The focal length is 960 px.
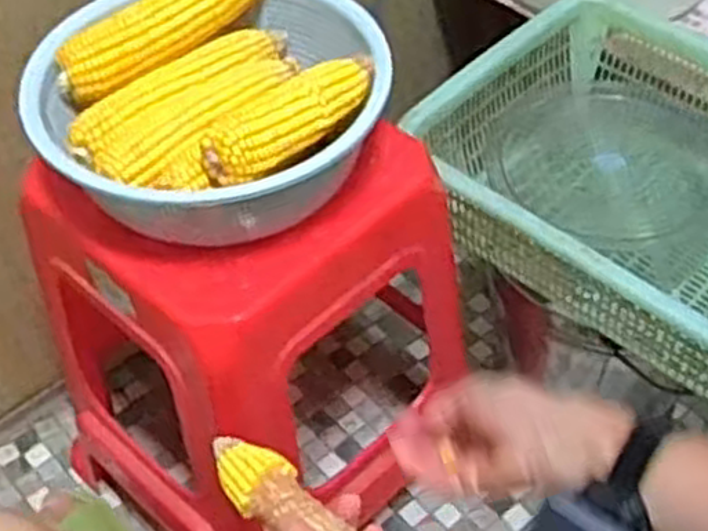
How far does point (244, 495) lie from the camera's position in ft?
2.061

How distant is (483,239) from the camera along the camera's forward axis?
3.095ft

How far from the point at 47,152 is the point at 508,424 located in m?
0.411

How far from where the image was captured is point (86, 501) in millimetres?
1001

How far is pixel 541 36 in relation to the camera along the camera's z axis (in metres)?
1.062

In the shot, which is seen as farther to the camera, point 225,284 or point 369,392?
point 369,392

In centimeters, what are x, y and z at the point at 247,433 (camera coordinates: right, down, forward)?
(-8.9, 14.1, 79.7)

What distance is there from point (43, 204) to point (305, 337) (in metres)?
0.256

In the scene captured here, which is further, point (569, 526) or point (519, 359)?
point (519, 359)

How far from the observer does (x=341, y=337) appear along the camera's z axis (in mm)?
1326

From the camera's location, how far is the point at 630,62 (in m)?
1.089

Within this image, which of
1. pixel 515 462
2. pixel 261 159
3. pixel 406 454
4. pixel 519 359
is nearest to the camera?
pixel 515 462

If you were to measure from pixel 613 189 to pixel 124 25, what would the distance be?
20.62 inches

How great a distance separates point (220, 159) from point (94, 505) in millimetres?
479

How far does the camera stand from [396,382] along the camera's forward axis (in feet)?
4.226

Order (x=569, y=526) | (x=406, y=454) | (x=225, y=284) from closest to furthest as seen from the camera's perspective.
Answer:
(x=569, y=526), (x=406, y=454), (x=225, y=284)

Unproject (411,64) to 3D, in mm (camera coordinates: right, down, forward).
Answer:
(77, -263, 1294)

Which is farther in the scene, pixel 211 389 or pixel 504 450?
pixel 211 389

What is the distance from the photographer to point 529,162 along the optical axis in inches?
40.90

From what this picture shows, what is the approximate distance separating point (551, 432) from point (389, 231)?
14.20 inches

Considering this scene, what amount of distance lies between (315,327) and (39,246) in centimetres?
27.6

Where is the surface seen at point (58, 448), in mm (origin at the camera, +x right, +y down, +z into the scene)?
(-381, 238, 1234)

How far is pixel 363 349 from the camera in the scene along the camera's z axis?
1.316 meters
